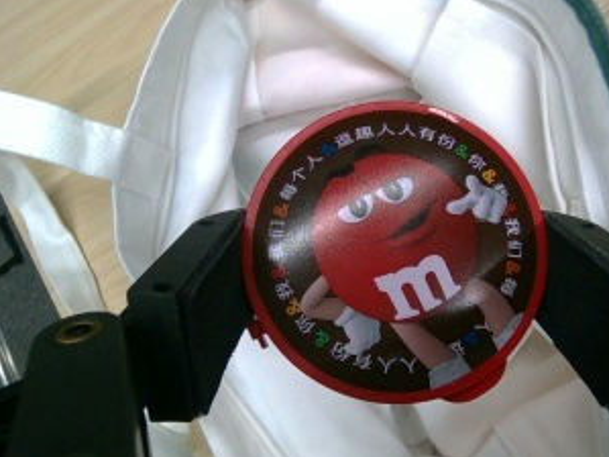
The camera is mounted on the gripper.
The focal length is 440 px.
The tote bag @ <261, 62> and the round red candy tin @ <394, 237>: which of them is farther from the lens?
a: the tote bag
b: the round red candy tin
a
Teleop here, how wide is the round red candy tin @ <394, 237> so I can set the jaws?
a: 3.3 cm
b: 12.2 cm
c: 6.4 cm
c
